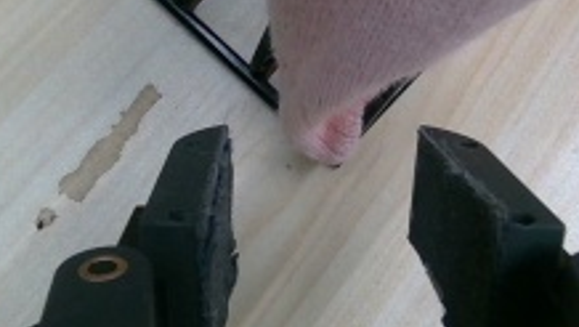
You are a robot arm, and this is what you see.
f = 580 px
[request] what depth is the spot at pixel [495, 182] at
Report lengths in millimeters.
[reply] 85
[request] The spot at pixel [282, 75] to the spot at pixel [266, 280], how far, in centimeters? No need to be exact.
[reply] 6
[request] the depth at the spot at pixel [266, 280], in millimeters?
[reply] 157
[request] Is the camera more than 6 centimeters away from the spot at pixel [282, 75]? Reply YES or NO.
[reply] YES
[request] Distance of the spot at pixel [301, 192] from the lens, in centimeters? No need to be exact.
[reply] 16
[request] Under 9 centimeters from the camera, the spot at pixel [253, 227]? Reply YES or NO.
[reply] NO
